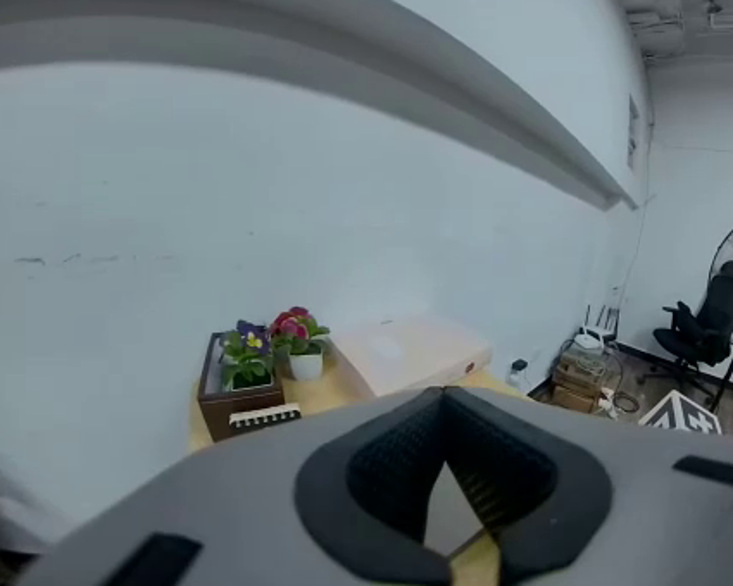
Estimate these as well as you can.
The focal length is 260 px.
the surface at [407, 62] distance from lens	49.0 centimetres
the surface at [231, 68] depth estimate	38.0 centimetres
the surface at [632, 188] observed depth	115.8 centimetres
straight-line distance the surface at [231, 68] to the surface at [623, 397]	258.0 centimetres
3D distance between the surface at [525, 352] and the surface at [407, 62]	136.5 centimetres
